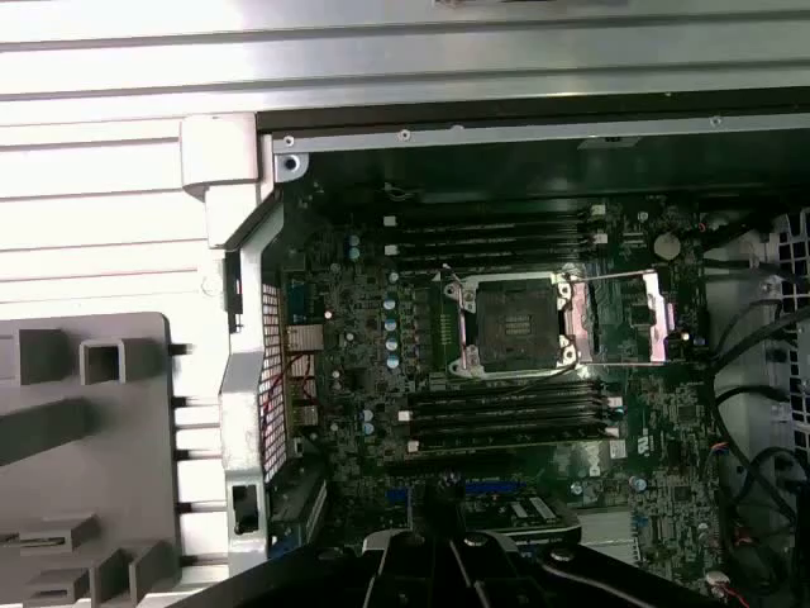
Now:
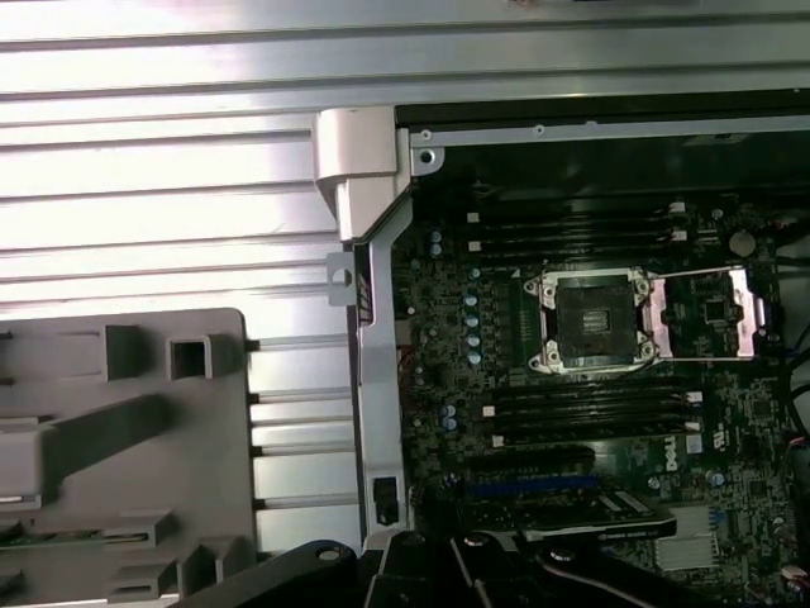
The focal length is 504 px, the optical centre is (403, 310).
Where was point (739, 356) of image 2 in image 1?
[652, 361]
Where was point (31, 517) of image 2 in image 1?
out of view
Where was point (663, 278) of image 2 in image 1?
[585, 281]
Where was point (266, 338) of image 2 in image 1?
[190, 342]
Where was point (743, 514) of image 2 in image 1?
[667, 520]
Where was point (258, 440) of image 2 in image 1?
[183, 443]
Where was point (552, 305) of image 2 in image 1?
[473, 309]
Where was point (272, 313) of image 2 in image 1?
[201, 316]
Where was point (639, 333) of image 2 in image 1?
[562, 337]
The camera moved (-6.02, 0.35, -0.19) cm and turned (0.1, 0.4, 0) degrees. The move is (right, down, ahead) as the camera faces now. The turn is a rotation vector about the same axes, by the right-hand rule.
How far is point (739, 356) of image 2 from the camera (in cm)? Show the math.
In image 1: (652, 361)
Lens distortion: small
Without the rotation = (652, 361) rotated by (-0.1, -0.4, 0) degrees = (648, 362)
Parallax in x = 648 - 739 = -91 px
Pixels from centre = 648 - 403 = 245 px
Depth = (focal length * move right - pixels from centre * move ahead) / parallax = (504 * (-6.02) - 245 * (-0.19)) / (-91) = (-3034.08 - (-46.55)) / (-91) = -2987.53 / (-91) = 32.8 cm
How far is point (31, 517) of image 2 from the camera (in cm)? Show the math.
In image 1: out of view, so can't triangulate
Estimated depth: about 36.4 cm
